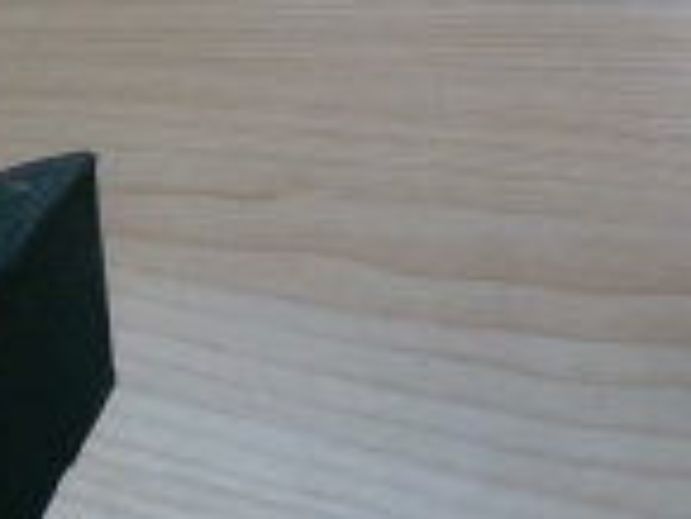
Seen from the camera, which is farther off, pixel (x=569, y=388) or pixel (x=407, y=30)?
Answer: Pixel (x=407, y=30)
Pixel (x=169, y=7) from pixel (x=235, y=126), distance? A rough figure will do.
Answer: 6 cm
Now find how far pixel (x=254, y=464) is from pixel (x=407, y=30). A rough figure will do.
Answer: 13 cm
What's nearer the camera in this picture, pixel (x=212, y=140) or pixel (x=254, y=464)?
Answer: Pixel (x=254, y=464)
